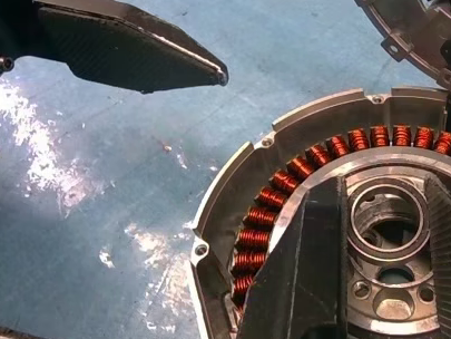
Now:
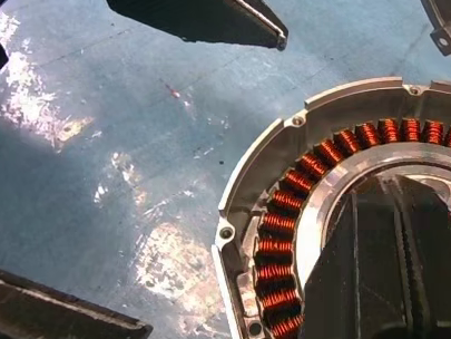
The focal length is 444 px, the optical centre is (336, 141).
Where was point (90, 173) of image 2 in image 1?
[93, 231]
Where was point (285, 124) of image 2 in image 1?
[255, 147]
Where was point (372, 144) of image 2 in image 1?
[341, 154]
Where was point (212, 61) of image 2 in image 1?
[198, 113]
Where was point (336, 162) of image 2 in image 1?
[307, 175]
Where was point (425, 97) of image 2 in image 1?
[390, 104]
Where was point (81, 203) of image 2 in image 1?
[86, 260]
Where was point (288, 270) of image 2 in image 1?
hidden
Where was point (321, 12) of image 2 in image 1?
[296, 52]
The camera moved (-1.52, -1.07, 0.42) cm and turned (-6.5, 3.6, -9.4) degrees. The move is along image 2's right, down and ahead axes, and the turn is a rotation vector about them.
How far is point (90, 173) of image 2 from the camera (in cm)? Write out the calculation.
Match in image 1: (93, 231)
Lens distortion: small
With the camera's turn undone = (93, 231) rotated by (6.5, -3.6, 9.4) degrees = (51, 138)
Parallax in x = 51 − 90 = -39 px
Pixels from centre = 51 − 336 = -285 px
Depth = (focal length × move right − pixels from centre × move ahead) ÷ parallax = (444 × (-1.52) − (-285) × 0.42) ÷ (-39) = (-674.88 − (-119.7)) ÷ (-39) = -555.18 ÷ (-39) = 14.2 cm
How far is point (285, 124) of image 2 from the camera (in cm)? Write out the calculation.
Match in image 1: (255, 147)
Lens distortion: small
With the camera's turn undone = (255, 147) rotated by (6.5, -3.6, 9.4) degrees = (230, 80)
Parallax in x = 230 − 285 = -55 px
Pixels from centre = 230 − 336 = -106 px
Depth = (focal length × move right − pixels from centre × move ahead) ÷ parallax = (444 × (-1.52) − (-106) × 0.42) ÷ (-55) = (-674.88 − (-44.52)) ÷ (-55) = -630.36 ÷ (-55) = 11.5 cm
